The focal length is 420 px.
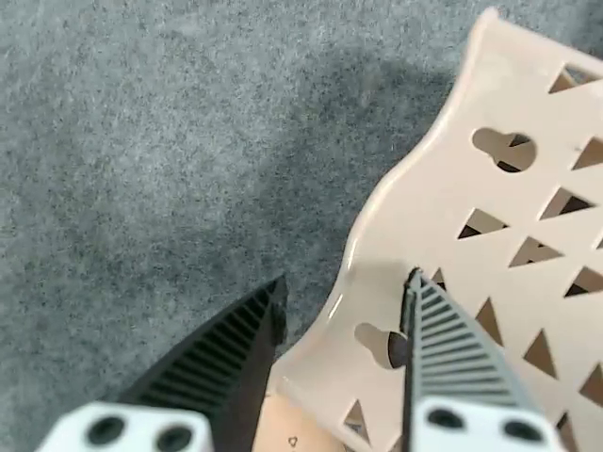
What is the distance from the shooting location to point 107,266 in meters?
0.211

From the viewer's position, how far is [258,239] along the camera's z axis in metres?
0.198

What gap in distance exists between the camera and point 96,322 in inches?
8.41

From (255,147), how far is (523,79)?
0.364 feet

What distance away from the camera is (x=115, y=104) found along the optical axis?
0.208 metres

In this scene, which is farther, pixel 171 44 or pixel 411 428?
pixel 171 44

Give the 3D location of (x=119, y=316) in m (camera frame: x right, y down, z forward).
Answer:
(-0.090, 0.045, 0.211)

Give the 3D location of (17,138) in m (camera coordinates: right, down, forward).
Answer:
(-0.144, -0.044, 0.217)

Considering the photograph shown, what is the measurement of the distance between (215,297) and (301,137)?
85 millimetres

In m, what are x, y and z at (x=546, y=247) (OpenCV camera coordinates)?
(0.075, 0.007, 0.130)

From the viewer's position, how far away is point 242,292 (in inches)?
7.90

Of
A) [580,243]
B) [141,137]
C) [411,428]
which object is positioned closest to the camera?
[411,428]

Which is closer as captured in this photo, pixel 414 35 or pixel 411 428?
pixel 411 428

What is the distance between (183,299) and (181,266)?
16 mm

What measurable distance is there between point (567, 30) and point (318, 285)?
14.9 centimetres

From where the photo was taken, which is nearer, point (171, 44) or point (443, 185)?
point (443, 185)

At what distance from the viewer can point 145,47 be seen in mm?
204

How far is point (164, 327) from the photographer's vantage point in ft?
0.681

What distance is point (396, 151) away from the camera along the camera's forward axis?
187 millimetres

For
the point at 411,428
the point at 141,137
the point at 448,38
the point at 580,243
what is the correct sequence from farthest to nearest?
the point at 141,137, the point at 448,38, the point at 580,243, the point at 411,428

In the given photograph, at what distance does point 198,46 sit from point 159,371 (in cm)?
15.9

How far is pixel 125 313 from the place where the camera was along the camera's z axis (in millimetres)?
211

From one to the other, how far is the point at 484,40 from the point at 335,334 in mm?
109
